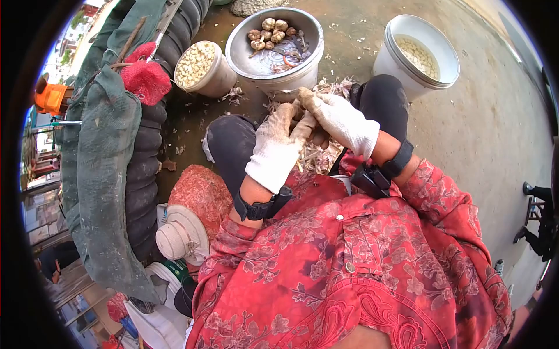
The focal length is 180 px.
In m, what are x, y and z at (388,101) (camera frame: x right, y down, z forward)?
(0.203, -0.163, 0.321)

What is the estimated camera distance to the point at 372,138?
21.8 cm

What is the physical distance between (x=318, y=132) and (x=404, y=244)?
20.8cm

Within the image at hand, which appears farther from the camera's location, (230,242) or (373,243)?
(230,242)

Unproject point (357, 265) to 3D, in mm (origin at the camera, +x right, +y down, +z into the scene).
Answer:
(66, 91, 160)

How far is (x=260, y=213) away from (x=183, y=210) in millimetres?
587

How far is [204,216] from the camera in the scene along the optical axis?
694 mm

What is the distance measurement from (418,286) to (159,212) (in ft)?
4.231

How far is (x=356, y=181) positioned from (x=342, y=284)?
0.169 meters

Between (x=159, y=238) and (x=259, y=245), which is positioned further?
(x=159, y=238)

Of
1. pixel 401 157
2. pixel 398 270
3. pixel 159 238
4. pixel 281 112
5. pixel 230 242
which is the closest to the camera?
pixel 398 270

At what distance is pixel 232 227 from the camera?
27.6cm

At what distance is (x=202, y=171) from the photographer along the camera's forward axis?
791 mm

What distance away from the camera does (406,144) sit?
216 millimetres

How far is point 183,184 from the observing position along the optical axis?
0.731 m

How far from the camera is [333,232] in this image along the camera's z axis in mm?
223

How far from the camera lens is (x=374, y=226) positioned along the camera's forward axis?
0.202 metres

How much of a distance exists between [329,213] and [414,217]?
0.424ft

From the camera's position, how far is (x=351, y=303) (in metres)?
0.122

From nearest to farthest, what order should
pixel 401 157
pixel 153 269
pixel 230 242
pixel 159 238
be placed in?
pixel 401 157 → pixel 230 242 → pixel 159 238 → pixel 153 269

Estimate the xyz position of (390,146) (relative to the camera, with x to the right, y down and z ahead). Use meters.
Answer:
(0.133, -0.042, 0.217)

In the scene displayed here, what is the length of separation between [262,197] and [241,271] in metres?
0.113

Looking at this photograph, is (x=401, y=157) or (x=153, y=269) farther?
(x=153, y=269)
